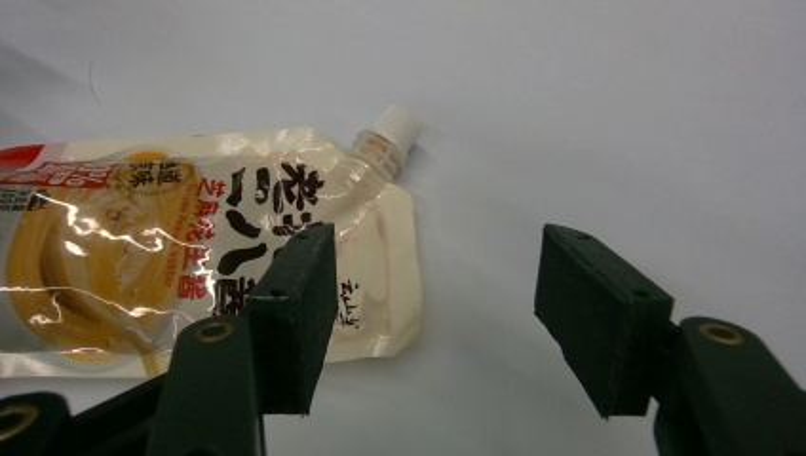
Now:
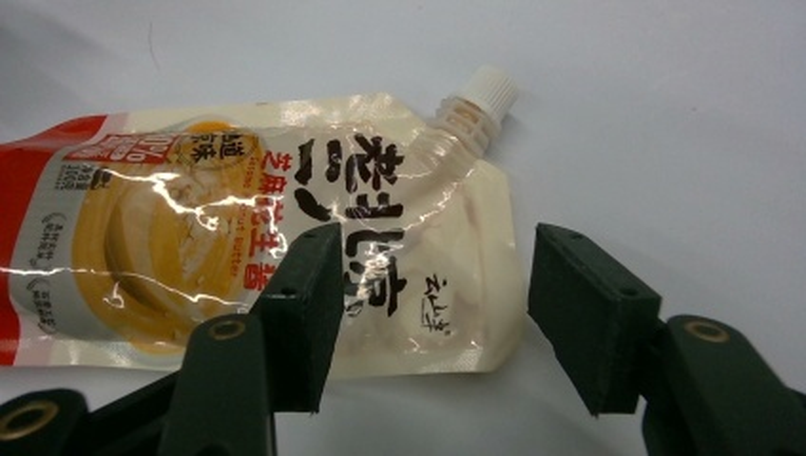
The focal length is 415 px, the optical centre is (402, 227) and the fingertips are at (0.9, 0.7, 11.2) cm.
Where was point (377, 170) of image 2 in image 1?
[301, 193]
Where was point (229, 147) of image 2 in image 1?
[166, 174]
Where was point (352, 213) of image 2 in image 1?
[278, 231]
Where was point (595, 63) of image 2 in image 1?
[487, 104]
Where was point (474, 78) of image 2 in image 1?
[384, 116]
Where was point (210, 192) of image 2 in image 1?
[147, 214]
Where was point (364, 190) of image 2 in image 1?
[289, 211]
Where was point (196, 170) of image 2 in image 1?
[135, 194]
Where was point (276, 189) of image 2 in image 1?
[210, 211]
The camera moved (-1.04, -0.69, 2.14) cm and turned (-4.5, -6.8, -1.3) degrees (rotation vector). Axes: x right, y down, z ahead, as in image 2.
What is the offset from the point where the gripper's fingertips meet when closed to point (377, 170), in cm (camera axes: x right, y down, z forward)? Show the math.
Match in image 1: (301, 193)
Lens distortion: small
Corrected for the turn = (301, 193) rotated by (4.5, 6.8, 1.3) degrees = (352, 159)
Parallax in x = 352 - 377 = -25 px
Pixels from centre = 352 - 402 = -50 px
Depth = (focal length × move right - pixels from centre × move ahead) / parallax = (415 × (-1.04) - (-50) × 2.14) / (-25) = (-431.6 - (-107)) / (-25) = -324.6 / (-25) = 13.0 cm
Right of the camera = (x - centre x) × depth / focal length = (377 - 402) × 13.0 / 415 = -0.8 cm
Down from the camera = (y - centre y) × depth / focal length = (170 - 227) × 13.0 / 415 = -1.8 cm
Offset = (right, down, depth) - fingertips = (-0.8, -1.8, 13.0) - (0.9, 0.7, 11.2) = (-1.7, -2.5, 1.8) cm
Between the fingers? no
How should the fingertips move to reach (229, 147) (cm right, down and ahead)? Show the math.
Match in image 1: (166, 174)
Lens distortion: small
Corrected for the turn = (166, 174) rotated by (4.5, 6.8, 1.3) degrees = (226, 140)
Parallax in y = 140 - 147 = -7 px, too small to triangulate
Estimated depth ≈ 12.8 cm
Right of the camera = (x - centre x) × depth / focal length = (229 - 402) × 12.8 / 415 = -5.3 cm
Down from the camera = (y - centre y) × depth / focal length = (147 - 227) × 12.8 / 415 = -2.5 cm
Offset = (right, down, depth) - fingertips = (-5.3, -2.5, 12.8) - (0.9, 0.7, 11.2) = (-6.2, -3.2, 1.6) cm
Between the fingers? no
